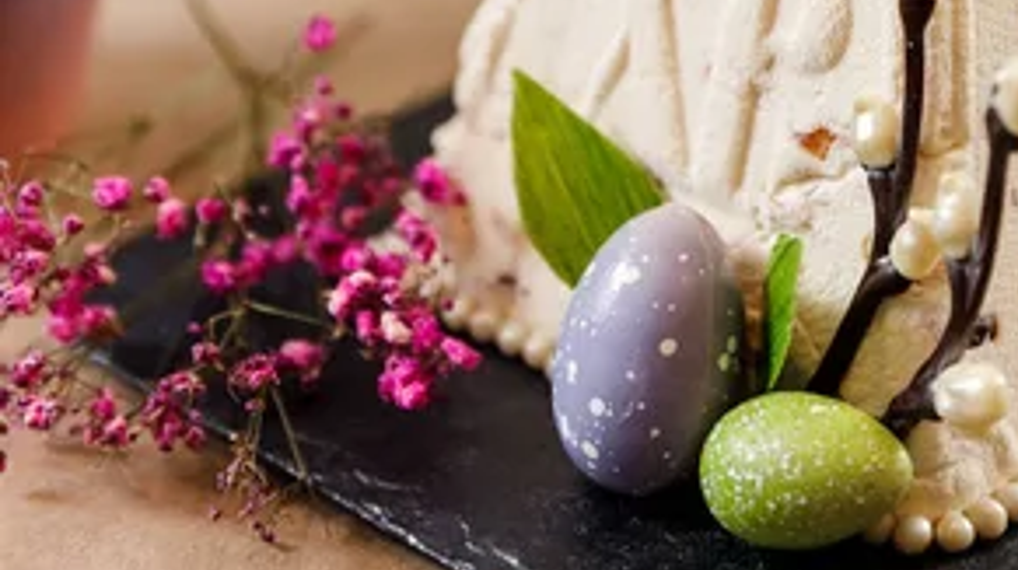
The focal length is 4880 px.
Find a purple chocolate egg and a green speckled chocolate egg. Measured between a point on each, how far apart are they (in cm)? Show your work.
Purple chocolate egg: at (648, 351), depth ≈ 56.5 cm
Green speckled chocolate egg: at (802, 470), depth ≈ 55.5 cm
Offset in the image plane ≈ 2.2 cm
Depth offset = 56.5 - 55.5 = 1.0 cm
Distance = √(offset in the image plane² + depth offset²) = √(2.2² + 1.0²) = 2.4 cm
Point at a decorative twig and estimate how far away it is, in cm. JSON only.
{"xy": [904, 124], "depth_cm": 55.9}
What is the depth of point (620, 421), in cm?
56.7
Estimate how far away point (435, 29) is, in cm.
72.4
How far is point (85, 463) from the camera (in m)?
0.597
